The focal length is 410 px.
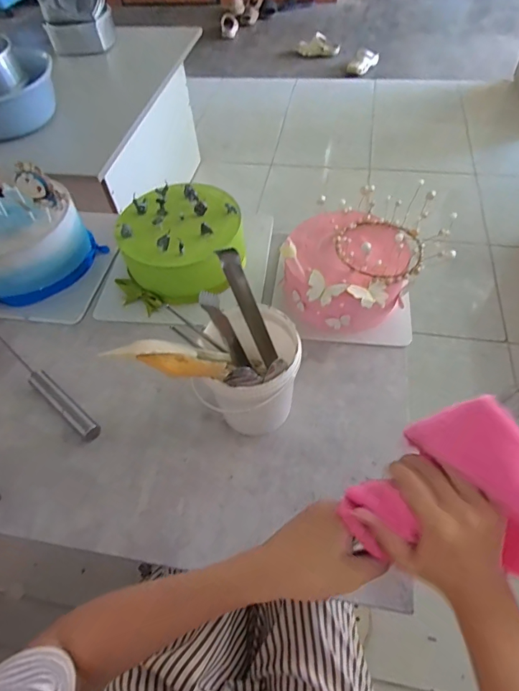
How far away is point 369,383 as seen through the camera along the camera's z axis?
1.833 feet

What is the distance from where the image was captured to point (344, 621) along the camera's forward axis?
476mm

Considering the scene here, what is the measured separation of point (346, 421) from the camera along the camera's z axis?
53.0 centimetres

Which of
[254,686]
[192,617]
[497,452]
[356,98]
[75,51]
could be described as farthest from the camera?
[356,98]

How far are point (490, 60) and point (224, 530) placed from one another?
254.8cm

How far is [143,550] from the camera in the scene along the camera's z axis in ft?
1.501

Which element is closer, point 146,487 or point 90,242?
point 146,487

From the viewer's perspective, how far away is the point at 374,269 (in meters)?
0.541

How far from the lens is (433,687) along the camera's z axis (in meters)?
0.728

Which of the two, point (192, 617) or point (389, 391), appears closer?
point (192, 617)

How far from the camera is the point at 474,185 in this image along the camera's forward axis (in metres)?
1.477

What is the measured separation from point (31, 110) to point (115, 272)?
2.376 feet

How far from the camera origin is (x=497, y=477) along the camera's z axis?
292 mm

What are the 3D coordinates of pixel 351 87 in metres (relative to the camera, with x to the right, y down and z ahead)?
(0.454, -1.279, 2.012)

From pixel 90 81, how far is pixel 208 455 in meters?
1.506

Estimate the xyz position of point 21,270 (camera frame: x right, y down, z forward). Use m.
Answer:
(-0.376, -0.118, 0.645)

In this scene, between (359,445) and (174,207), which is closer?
(359,445)

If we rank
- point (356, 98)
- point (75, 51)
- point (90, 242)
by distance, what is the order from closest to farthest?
point (90, 242)
point (75, 51)
point (356, 98)

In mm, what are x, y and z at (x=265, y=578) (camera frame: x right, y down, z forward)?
(4, 183, 319)

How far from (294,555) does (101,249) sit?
0.622 m

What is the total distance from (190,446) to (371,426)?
9.18 inches

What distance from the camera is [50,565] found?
0.896m

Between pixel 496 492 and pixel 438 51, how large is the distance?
263.2 centimetres
